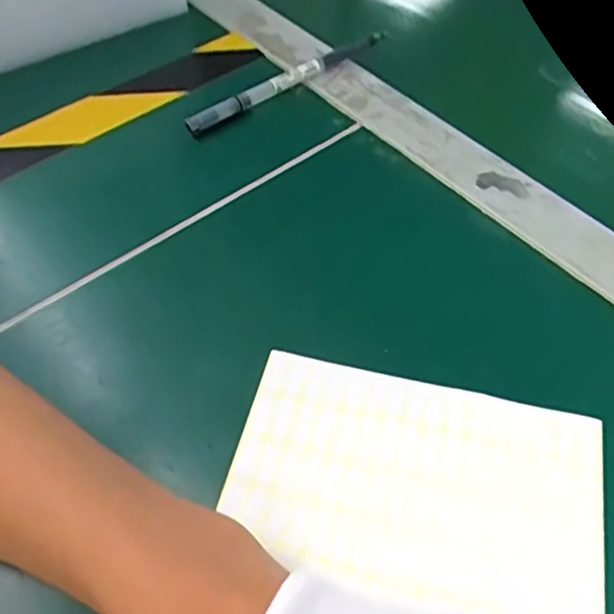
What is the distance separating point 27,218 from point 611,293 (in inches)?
13.49

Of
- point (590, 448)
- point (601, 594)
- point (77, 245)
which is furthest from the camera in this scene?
point (77, 245)

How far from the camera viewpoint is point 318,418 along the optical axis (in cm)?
26.8

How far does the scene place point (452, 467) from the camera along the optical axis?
0.255 m

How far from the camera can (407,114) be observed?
0.402 m

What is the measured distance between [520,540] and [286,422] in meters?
0.104

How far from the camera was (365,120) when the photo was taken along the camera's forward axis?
0.389 meters

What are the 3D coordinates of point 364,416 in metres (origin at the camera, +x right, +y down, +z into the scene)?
(0.025, 0.048, 0.269)

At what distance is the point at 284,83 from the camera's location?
0.404 meters

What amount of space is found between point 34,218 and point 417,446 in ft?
0.927

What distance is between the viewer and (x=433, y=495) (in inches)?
9.81

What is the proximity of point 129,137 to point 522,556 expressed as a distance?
1.103 feet

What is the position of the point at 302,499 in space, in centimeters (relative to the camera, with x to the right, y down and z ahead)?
(-0.2, 7.7, 24.7)

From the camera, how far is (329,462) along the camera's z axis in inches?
10.15

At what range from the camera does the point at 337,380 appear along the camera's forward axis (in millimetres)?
278

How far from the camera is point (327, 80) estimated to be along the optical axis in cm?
41.4

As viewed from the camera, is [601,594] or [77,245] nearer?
[601,594]

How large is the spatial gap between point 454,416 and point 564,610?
82mm

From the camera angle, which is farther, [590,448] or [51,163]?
[51,163]

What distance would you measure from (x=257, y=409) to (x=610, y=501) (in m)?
0.148

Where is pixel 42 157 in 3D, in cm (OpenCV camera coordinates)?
(-17.0, -9.6, 39.7)

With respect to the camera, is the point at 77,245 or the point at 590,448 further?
the point at 77,245

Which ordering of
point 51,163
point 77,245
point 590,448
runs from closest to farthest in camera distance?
point 590,448
point 51,163
point 77,245
